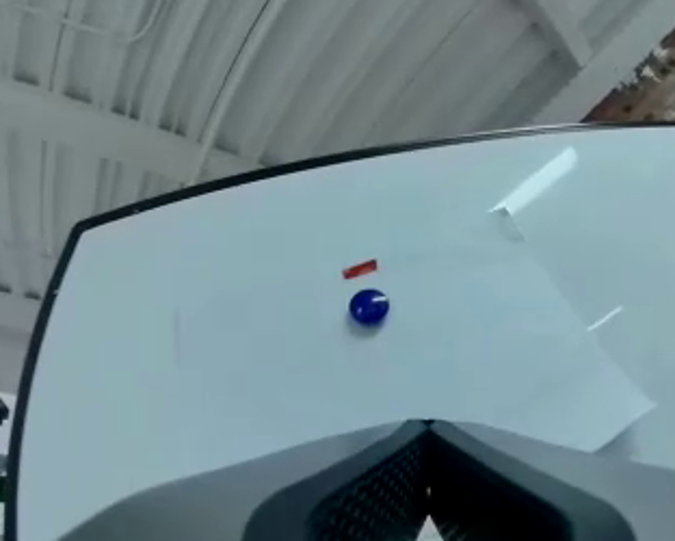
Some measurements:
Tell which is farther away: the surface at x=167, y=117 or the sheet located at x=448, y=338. The surface at x=167, y=117
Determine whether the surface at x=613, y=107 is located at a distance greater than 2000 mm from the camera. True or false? False
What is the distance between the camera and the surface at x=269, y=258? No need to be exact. Approximately 287 mm
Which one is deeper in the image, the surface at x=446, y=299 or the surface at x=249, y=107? The surface at x=249, y=107
